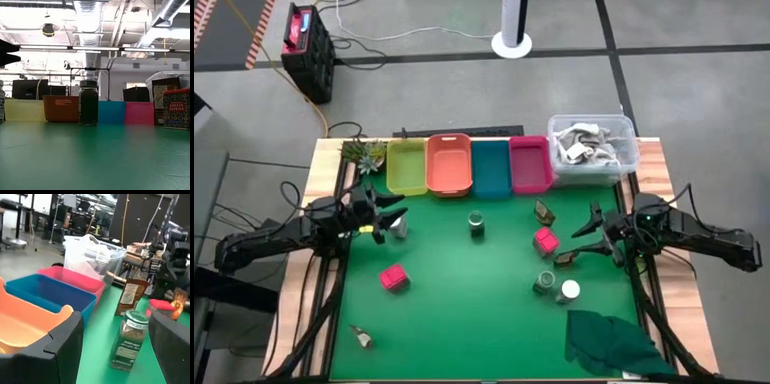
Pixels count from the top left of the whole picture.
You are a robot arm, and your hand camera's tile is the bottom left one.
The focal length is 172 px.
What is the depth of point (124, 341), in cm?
29.6
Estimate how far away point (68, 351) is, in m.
0.070
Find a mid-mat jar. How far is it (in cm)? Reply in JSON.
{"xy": [129, 339], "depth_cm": 29.4}
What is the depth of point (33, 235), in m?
5.530
